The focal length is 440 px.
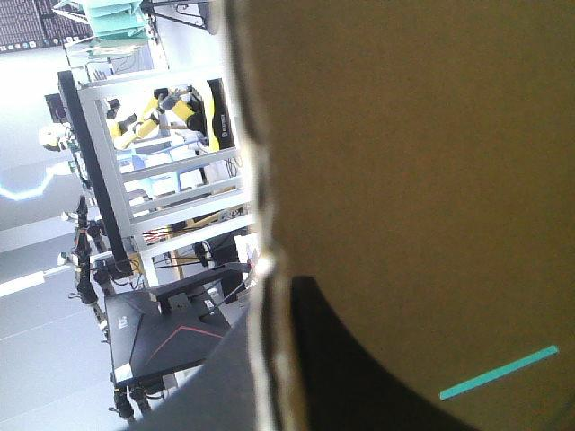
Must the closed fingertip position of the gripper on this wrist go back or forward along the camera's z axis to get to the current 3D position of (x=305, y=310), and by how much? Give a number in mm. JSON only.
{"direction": "back", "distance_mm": 24}

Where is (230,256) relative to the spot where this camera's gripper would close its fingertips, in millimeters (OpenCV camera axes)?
(-309, 333, 2441)

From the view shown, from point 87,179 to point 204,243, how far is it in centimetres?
80.2

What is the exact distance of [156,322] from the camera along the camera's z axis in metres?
1.605

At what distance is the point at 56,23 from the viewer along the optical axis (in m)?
4.339

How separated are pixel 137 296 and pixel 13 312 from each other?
284.5 cm

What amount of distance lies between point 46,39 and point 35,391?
3.150m

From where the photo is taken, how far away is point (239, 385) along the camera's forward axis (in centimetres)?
7.0

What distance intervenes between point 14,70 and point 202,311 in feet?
12.502

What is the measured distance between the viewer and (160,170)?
2.953 m

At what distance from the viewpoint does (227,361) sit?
0.077 m

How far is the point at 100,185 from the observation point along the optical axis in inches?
83.21

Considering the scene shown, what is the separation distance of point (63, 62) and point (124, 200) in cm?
290.3

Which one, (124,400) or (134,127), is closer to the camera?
(124,400)

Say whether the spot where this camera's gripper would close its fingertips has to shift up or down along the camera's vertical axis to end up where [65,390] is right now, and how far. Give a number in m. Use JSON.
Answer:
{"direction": "down", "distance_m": 1.395}

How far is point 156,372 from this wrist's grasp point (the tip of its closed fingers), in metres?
1.392

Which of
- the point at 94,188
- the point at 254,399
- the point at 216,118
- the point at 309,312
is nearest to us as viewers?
the point at 254,399

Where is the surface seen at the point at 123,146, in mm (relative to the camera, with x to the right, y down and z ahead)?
(-1587, -462, 4423)

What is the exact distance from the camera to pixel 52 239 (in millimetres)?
4602

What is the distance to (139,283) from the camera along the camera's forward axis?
227.4 cm

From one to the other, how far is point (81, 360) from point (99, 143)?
2152 mm

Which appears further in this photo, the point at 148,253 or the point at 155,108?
the point at 155,108

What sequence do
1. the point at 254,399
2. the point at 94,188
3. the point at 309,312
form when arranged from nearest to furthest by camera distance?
the point at 254,399 < the point at 309,312 < the point at 94,188

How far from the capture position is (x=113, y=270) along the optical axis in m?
2.181

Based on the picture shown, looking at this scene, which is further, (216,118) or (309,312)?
(216,118)

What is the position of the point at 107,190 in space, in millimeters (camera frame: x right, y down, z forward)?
(-842, -12, 2133)

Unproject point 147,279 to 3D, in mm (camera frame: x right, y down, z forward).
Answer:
(-683, 435, 2241)
